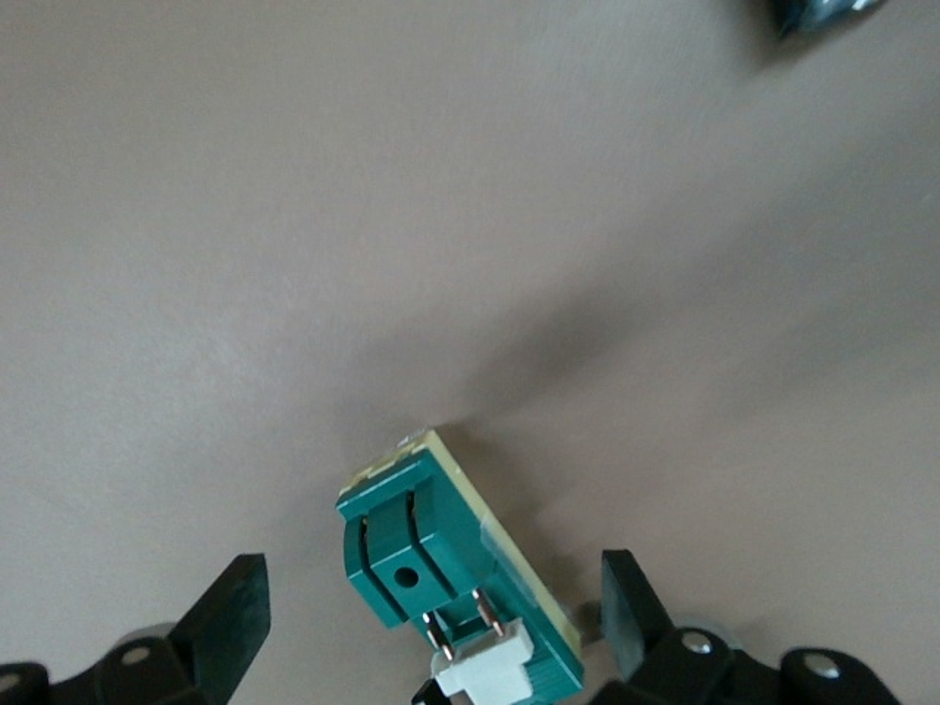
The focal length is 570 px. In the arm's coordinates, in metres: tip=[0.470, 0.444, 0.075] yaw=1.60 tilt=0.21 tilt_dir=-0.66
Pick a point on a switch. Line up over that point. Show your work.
Switch: at (426, 551)
Where the gripper would land: (469, 450)
Gap right in the picture ≈ -0.011 m
Gap up in the picture ≈ -0.020 m
Picture right, in the arm's axes = (cos(yaw), sin(yaw)) = (cos(1.60), sin(1.60)) = (-0.029, 1.000)
Picture up, in the arm's axes = (-sin(yaw), cos(yaw)) = (-1.000, -0.029)
Move = gap right × picture right + gap up × picture up = -0.011 × (-0.029, 1.000) + (-0.020) × (-1.000, -0.029) = (0.020, -0.010) m
Target = tip + move = (0.470, 0.444) + (0.020, -0.010) = (0.490, 0.434) m
Distance to move = √(0.020² + (-0.010)²) = 0.022 m
Lined up already (within 0.02 m)? 0.022 ≥ 0.02, so no
